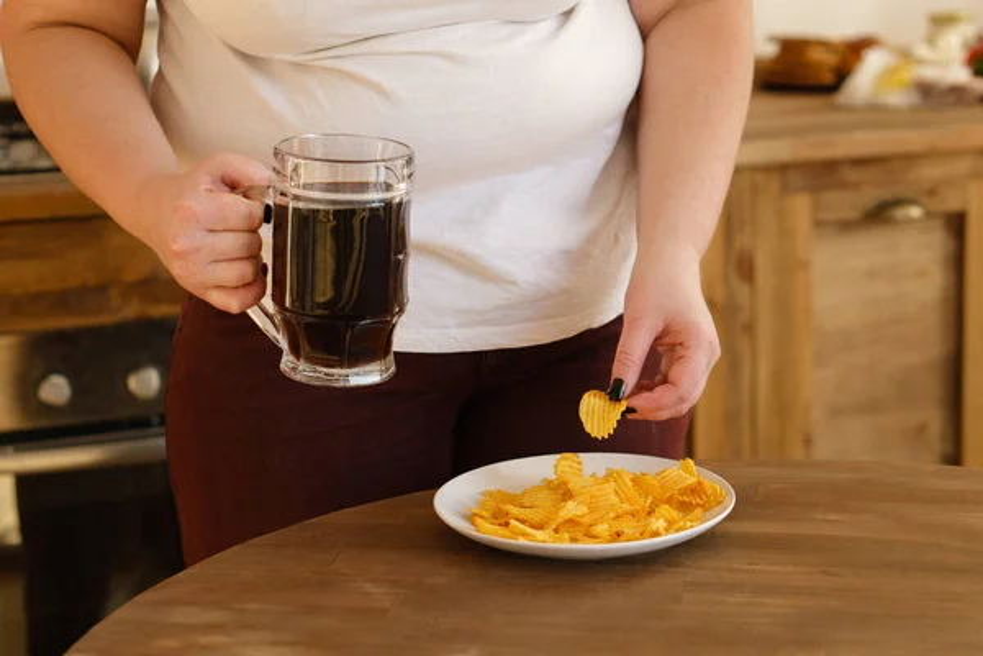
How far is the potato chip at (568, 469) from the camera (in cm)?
157.8
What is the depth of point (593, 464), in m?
1.589
